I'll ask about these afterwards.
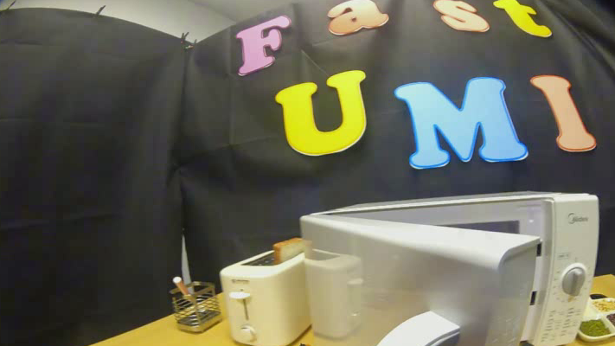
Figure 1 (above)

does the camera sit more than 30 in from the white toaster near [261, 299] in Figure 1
nope
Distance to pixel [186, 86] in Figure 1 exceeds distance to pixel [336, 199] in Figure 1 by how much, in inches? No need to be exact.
12 in
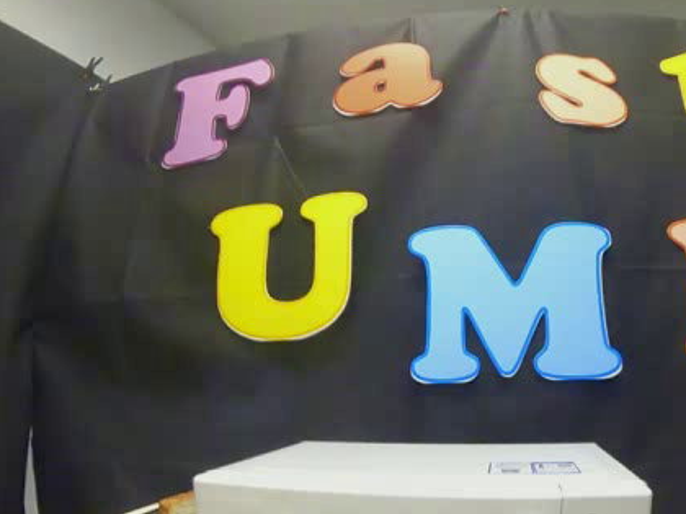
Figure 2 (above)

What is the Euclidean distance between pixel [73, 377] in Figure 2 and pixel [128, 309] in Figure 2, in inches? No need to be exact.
8 in
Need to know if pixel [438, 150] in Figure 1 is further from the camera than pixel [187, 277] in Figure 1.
nope
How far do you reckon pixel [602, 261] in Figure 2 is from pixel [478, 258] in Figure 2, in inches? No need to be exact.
8 in
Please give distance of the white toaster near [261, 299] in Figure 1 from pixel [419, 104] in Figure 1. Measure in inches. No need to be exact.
28 in
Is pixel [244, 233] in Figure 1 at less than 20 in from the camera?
nope
